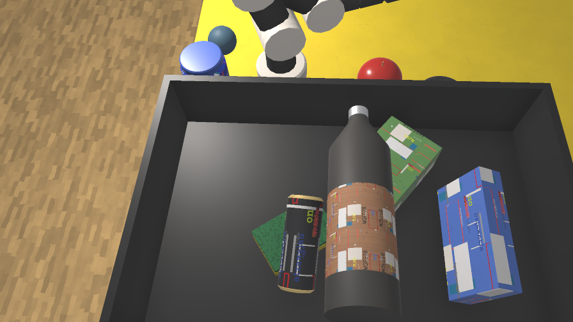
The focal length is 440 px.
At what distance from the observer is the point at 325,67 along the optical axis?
33.67 inches

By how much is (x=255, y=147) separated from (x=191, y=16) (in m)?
1.47

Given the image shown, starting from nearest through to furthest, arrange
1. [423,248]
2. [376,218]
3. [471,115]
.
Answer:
[376,218] → [423,248] → [471,115]

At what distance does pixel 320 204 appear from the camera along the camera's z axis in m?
0.62

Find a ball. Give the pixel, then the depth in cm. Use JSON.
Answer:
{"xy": [223, 38], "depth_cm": 83.8}

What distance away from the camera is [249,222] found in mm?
701

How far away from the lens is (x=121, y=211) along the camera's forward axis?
1564mm

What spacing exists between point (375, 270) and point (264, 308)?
21.7 cm

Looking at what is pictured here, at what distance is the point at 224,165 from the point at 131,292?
10.26 inches

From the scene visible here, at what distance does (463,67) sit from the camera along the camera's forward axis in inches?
33.00

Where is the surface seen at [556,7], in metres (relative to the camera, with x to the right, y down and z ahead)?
(0.556, -0.316, 0.902)

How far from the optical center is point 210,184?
738mm

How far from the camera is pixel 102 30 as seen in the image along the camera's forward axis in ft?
6.61

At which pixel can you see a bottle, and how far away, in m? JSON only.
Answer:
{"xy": [361, 227], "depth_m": 0.518}

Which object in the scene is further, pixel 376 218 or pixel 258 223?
pixel 258 223

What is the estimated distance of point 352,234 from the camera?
1.693 ft

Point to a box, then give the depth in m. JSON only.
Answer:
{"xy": [478, 239], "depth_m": 0.589}

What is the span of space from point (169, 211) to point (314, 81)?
316 mm

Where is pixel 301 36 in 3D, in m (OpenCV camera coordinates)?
(0.025, -0.207, 0.724)

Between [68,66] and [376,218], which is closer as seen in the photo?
[376,218]

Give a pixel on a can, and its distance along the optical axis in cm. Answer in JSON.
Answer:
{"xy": [300, 244], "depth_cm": 60.6}
